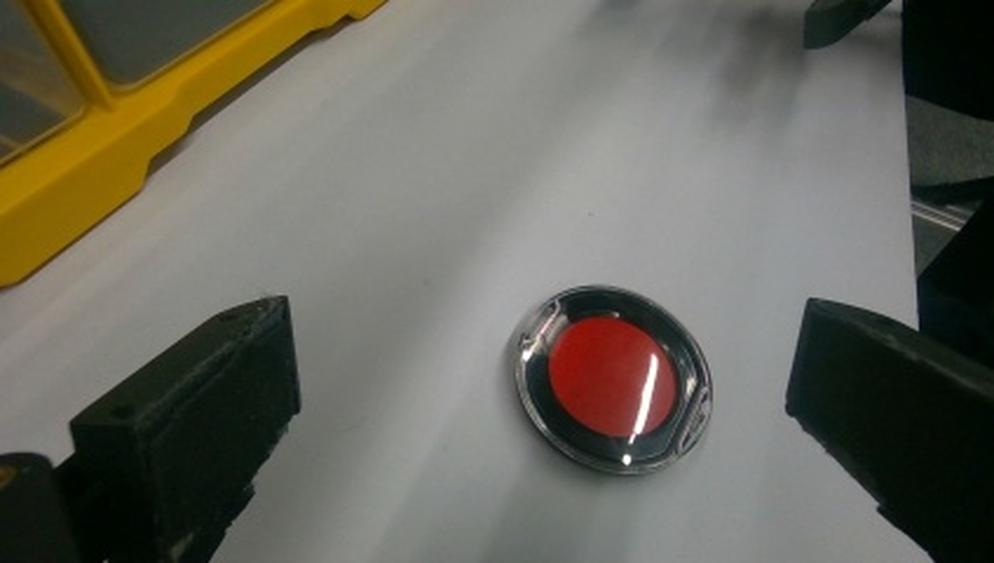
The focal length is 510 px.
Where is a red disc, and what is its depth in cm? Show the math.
Pixel: (613, 376)
Edges: (564, 330), (657, 423)
Apparent size = √((657 - 564)² + (423 - 330)²) = 132 px
Physical size ≈ 4.0 cm
Distance from the camera = focal length · physical size / apparent size = 510 · 4.0 / 132 = 15.5 cm
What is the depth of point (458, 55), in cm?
27.2
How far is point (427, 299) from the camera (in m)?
0.181
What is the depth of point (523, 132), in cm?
23.9
